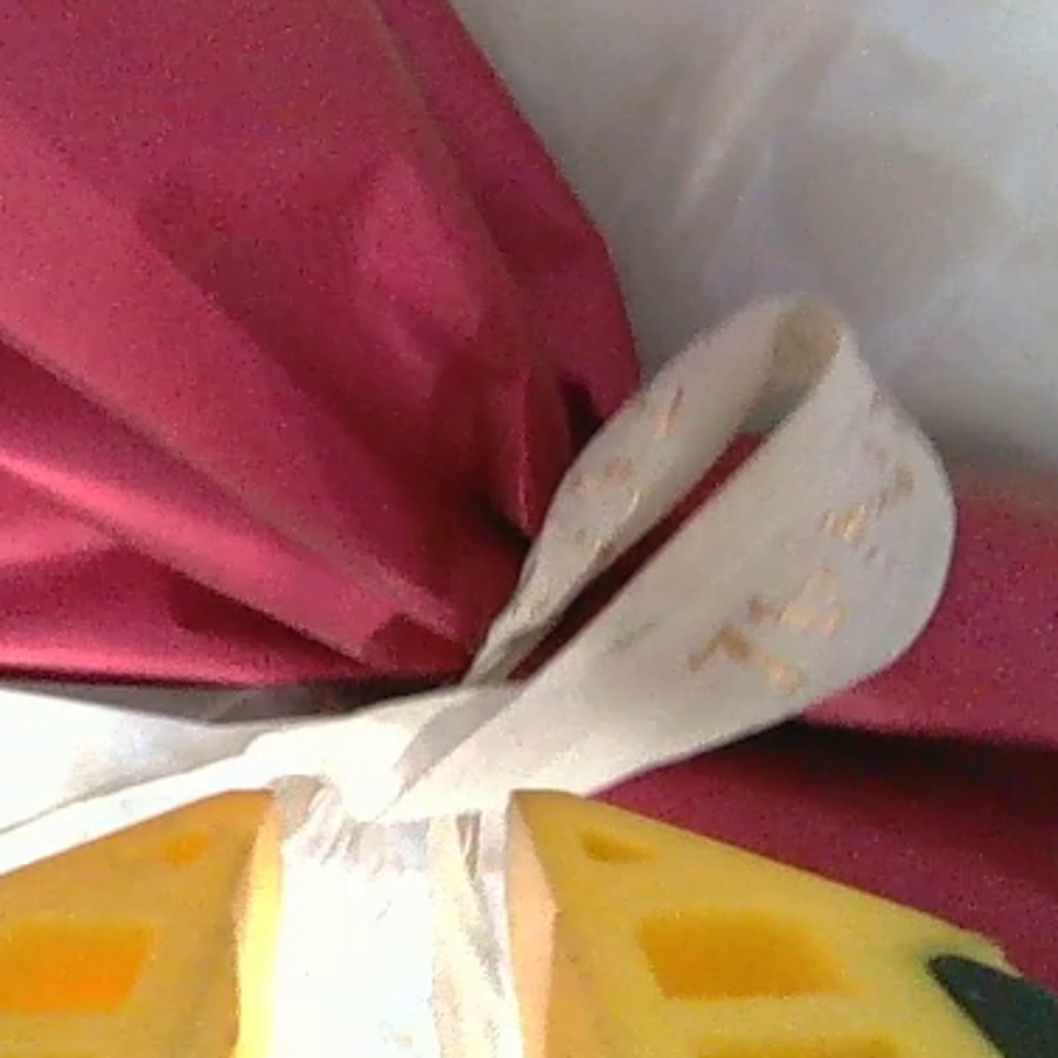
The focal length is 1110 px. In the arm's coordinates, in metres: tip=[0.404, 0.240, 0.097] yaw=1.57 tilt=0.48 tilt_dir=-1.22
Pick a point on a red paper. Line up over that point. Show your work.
Red paper: pixel (40, 262)
Spot straight below the gripper: (535, 587)
Error right in the image ~ -0.035 m
Error up in the image ~ 0.043 m
Image right, in the arm's axes = (cos(yaw), sin(yaw)) = (cos(1.57), sin(1.57)) = (0.001, 1.000)
Image up, in the arm's axes = (-sin(yaw), cos(yaw)) = (-1.000, 0.001)
Move = error right * image right + error up * image up = -0.035 * (0.001, 1.000) + 0.043 * (-1.000, 0.001) = (-0.043, -0.035) m
New position = tip + move = (0.404, 0.240) + (-0.043, -0.035) = (0.361, 0.205) m
Length of the move = sqrt((-0.043)**2 + (-0.035)**2) = 0.055 m
Already lined up (within 0.02 m)? 0.055 >= 0.02, so no
